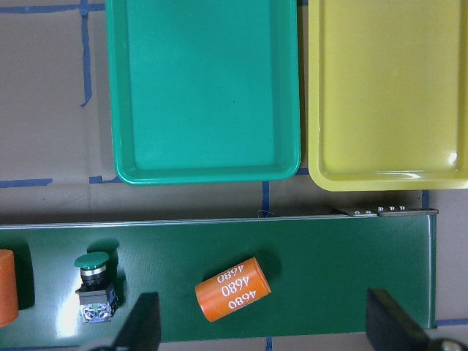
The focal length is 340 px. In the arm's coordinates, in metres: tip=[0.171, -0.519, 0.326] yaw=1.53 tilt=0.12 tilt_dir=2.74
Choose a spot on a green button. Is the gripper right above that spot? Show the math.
Green button: pixel (91, 261)
Going straight down, the gripper lands at: (237, 222)
Error right in the image ≈ -0.175 m
Error up in the image ≈ -0.040 m
Image right, in the arm's axes = (cos(yaw), sin(yaw)) = (cos(1.53), sin(1.53)) = (0.041, 0.999)
Image up, in the arm's axes = (-sin(yaw), cos(yaw)) = (-0.999, 0.041)
Move = error right × image right + error up × image up = -0.175 × (0.041, 0.999) + (-0.040) × (-0.999, 0.041) = (0.033, -0.176) m
Goal = tip + move = (0.171, -0.519) + (0.033, -0.176) = (0.204, -0.695) m
Length of the move = √(0.033² + (-0.176)²) = 0.179 m
Lined up (within 0.02 m)? 0.179 ≥ 0.02, so no
